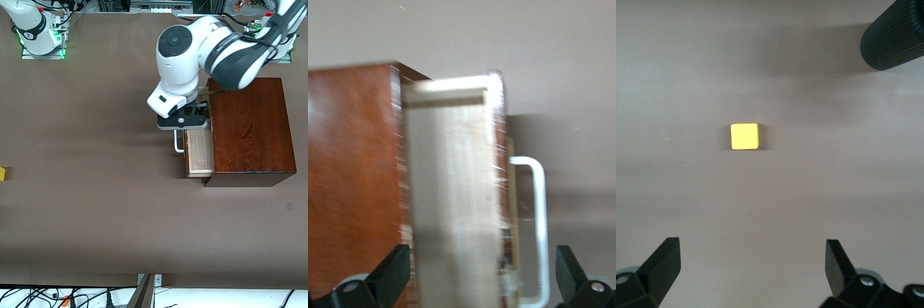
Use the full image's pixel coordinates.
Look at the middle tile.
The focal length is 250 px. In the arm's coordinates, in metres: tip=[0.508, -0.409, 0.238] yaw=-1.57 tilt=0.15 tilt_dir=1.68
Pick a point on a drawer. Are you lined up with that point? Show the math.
Drawer: at (451, 212)
Where the gripper would land: (497, 218)
Gap right in the picture ≈ -0.052 m
Gap up in the picture ≈ -0.005 m, after correcting for the viewing angle (in raw pixels, the point is above the landing spot)
Picture right, in the arm's axes = (cos(yaw), sin(yaw)) = (cos(-1.57), sin(-1.57)) = (0.001, -1.000)
Picture up, in the arm's axes = (-sin(yaw), cos(yaw)) = (1.000, 0.001)
Move = gap right * picture right + gap up * picture up = -0.052 * (0.001, -1.000) + (-0.005) * (1.000, 0.001) = (-0.005, 0.052) m
New position = tip + move = (0.508, -0.409) + (-0.005, 0.052) = (0.503, -0.357) m
Distance to move = sqrt((-0.005)^2 + 0.052^2) = 0.052 m
Lined up (within 0.02 m)? 0.052 >= 0.02, so no
